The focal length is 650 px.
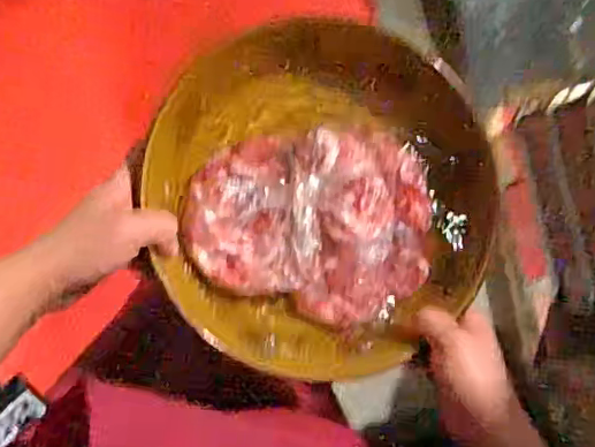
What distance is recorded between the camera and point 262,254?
48.8cm

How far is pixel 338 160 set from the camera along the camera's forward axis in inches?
18.98

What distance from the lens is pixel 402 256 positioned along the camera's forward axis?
0.499 metres

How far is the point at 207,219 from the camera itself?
0.484 metres

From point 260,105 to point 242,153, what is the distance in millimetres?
45

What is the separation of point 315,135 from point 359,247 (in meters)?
0.091

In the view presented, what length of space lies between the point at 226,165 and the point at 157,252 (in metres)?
0.086

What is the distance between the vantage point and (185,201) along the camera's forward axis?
1.610 feet

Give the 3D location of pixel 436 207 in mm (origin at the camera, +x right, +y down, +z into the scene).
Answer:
(107, -12, 497)

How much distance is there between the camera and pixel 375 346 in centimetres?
49.1

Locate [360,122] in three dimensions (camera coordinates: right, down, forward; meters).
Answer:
(0.049, -0.078, 0.503)

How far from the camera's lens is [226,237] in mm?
486

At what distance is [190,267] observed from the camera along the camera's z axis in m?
0.488

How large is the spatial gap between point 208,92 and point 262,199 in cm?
9.2

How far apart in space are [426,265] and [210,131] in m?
0.194

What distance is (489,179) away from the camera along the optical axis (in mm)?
490

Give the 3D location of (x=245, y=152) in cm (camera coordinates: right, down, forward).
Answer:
(-3.9, -5.4, 49.8)
